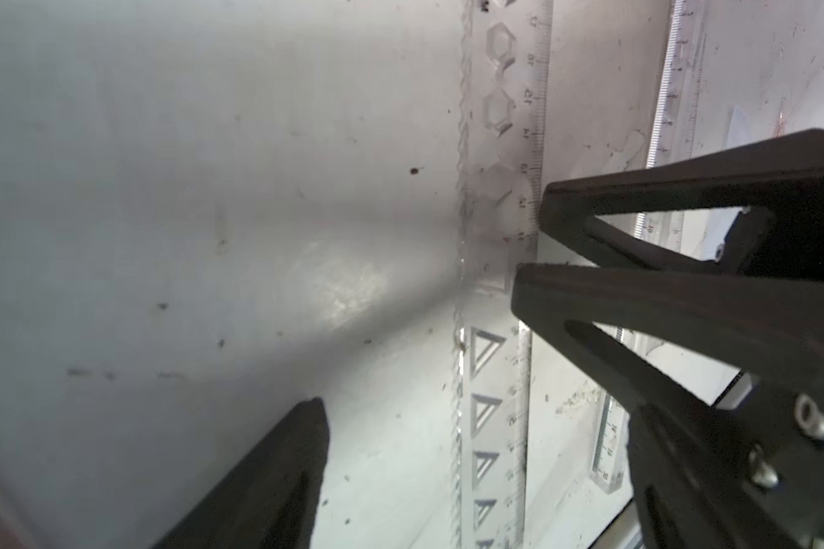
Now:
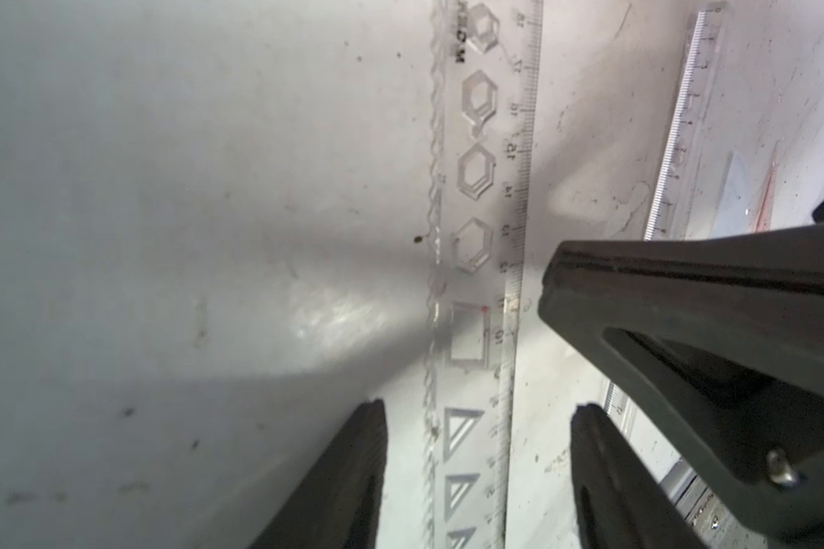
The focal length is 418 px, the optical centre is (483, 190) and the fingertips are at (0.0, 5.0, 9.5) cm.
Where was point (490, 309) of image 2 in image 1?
[511, 241]
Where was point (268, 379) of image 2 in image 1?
[286, 289]
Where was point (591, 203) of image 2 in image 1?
[584, 148]
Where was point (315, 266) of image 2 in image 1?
[320, 189]
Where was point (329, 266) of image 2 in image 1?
[332, 190]
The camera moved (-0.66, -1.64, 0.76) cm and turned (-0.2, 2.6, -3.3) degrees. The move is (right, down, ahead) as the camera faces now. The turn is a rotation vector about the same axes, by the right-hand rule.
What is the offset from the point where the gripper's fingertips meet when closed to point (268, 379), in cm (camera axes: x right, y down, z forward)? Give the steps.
Match in image 1: (286, 289)
Lens distortion: small
With the camera's turn undone = (286, 289) rotated by (0.2, -2.6, 3.3) degrees = (257, 277)
Disparity in y = 277 - 379 = -102 px
Pixels from centre = 277 - 190 = 87 px
Depth = (focal length * move down - pixels from centre * move ahead) / disparity = (418 * (-1.64) - 87 * 0.76) / (-102) = (-685.52 - 66.12) / (-102) = -751.64 / (-102) = 7.4 cm
Right of the camera ~ -3.8 cm
Down from the camera ~ 3.1 cm
Offset = (right, down, depth) - fingertips = (-3.8, 3.1, 7.4) - (0.0, 5.0, 9.5) = (-3.8, -1.9, -2.1) cm
Between the fingers? no
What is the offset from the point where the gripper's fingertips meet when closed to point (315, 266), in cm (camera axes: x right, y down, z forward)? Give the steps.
Match in image 1: (320, 189)
Lens distortion: small
With the camera's turn undone = (320, 189) rotated by (0.2, -2.6, 3.3) degrees = (298, 177)
Disparity in y = 177 - 266 = -89 px
Pixels from centre = 177 - 190 = -13 px
Depth = (focal length * move down - pixels from centre * move ahead) / disparity = (418 * (-1.64) - (-13) * 0.76) / (-89) = (-685.52 - (-9.88)) / (-89) = -675.64 / (-89) = 7.6 cm
Right of the camera = (x - centre x) * depth / focal length = (315 - 483) * 7.6 / 418 = -3.1 cm
Down from the camera = (y - centre y) * depth / focal length = (266 - 190) * 7.6 / 418 = 1.4 cm
Offset = (right, down, depth) - fingertips = (-3.1, 1.4, 7.6) - (0.0, 5.0, 9.5) = (-3.1, -3.6, -1.9) cm
Between the fingers? no
